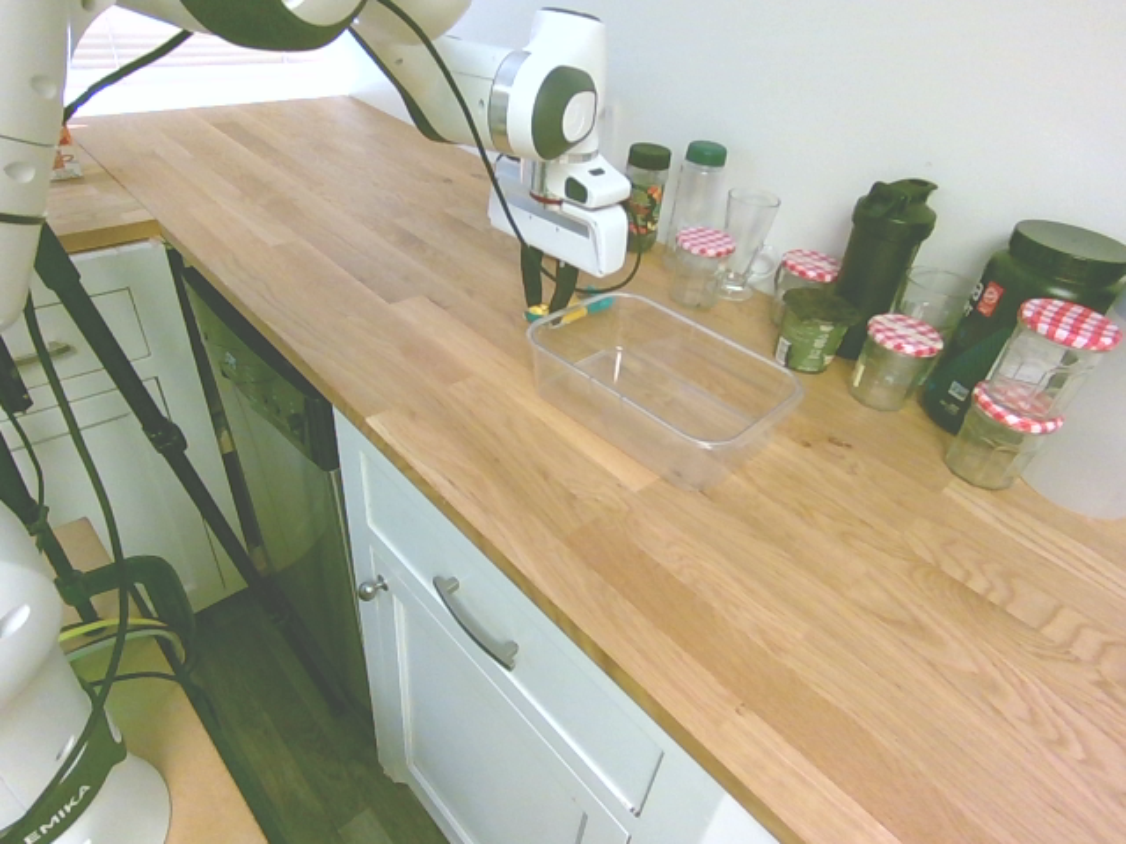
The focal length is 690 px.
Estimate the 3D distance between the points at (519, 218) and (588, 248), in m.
0.114
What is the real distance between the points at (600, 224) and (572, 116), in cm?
12.2
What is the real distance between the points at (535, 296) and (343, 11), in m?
0.589
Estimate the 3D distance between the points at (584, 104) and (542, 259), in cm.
23.7
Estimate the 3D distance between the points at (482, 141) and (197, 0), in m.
0.408
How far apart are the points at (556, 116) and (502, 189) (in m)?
0.216
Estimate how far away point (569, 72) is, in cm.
63.3
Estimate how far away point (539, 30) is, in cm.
65.8
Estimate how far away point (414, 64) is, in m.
0.609
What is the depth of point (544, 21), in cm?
66.2
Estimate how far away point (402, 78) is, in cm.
61.8
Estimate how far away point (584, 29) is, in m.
0.665
